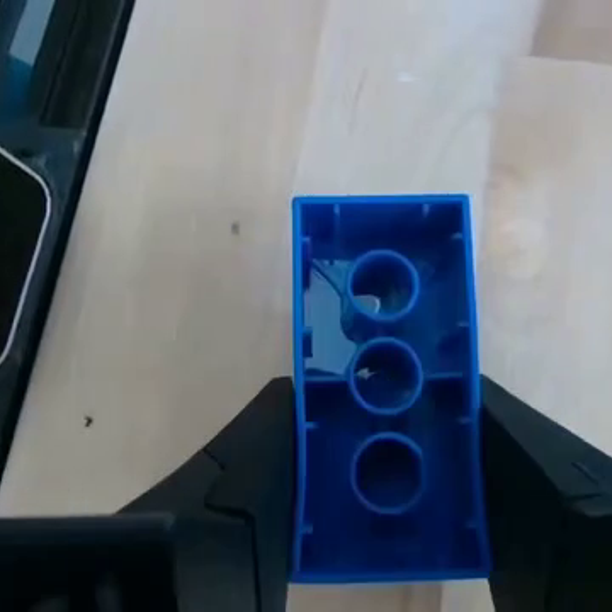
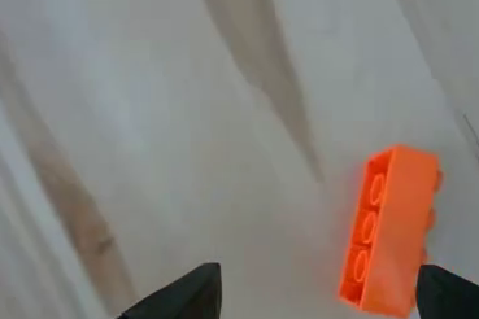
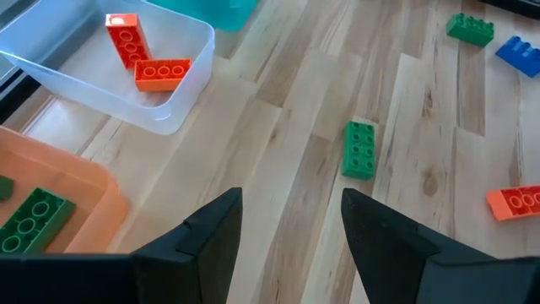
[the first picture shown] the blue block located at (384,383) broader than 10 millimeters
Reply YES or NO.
YES

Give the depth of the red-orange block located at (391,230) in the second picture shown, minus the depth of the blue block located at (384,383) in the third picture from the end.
60 millimeters

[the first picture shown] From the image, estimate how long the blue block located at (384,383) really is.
Approximately 61 millimeters

